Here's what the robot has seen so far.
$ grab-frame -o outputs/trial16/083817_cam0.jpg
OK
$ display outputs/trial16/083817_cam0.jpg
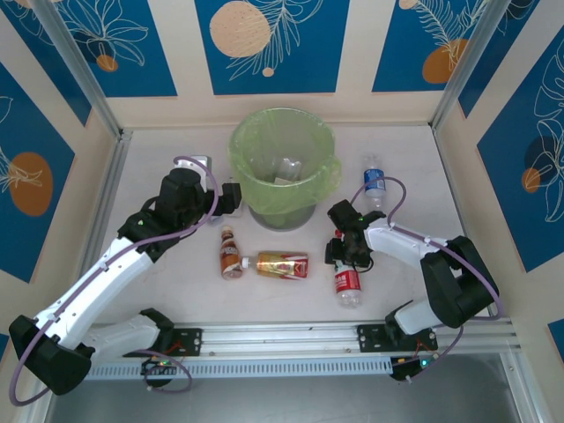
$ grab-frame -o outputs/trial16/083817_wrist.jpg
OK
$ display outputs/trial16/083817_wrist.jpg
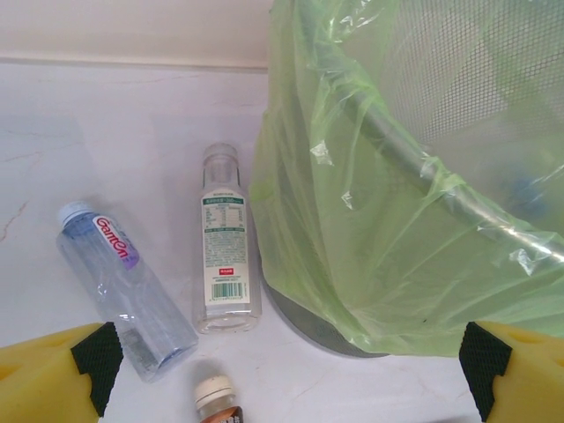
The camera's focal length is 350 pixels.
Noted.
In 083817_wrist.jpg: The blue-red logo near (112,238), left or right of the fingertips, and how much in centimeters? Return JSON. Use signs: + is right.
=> {"right_cm": -15.5}
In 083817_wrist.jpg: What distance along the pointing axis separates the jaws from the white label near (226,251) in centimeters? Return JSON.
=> {"answer_cm": 19.4}
